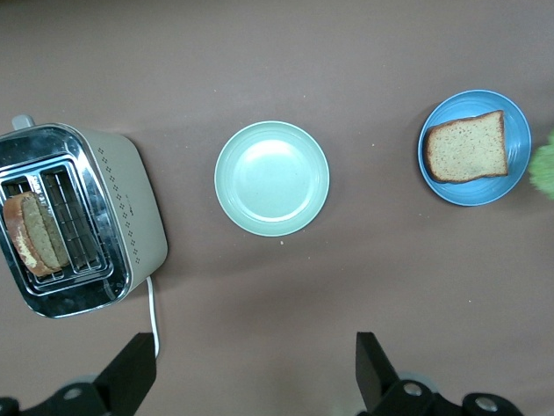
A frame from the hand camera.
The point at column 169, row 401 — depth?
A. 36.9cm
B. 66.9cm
B
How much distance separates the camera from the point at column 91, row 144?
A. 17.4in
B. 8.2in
A
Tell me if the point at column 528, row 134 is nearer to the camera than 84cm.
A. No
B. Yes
B
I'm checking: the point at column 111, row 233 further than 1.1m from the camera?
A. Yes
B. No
B
